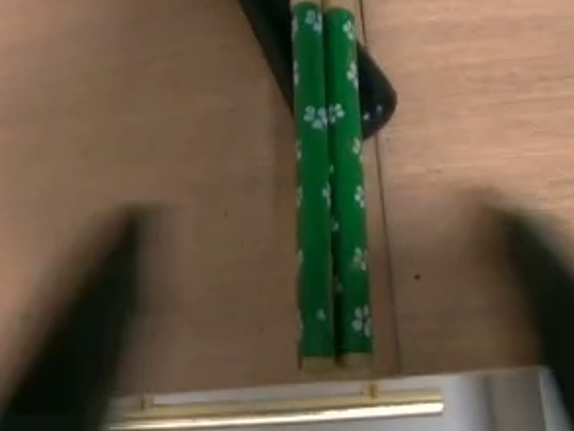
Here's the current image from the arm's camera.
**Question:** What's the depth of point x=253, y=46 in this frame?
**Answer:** 16.3 centimeters

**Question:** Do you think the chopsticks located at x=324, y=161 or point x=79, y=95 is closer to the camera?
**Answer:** The chopsticks located at x=324, y=161

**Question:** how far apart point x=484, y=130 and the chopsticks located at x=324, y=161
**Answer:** 4.7 centimeters

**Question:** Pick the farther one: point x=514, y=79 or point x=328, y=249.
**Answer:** Point x=514, y=79

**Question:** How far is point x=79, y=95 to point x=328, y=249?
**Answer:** 8.1 centimeters

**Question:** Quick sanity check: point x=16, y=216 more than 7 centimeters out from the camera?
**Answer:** Yes

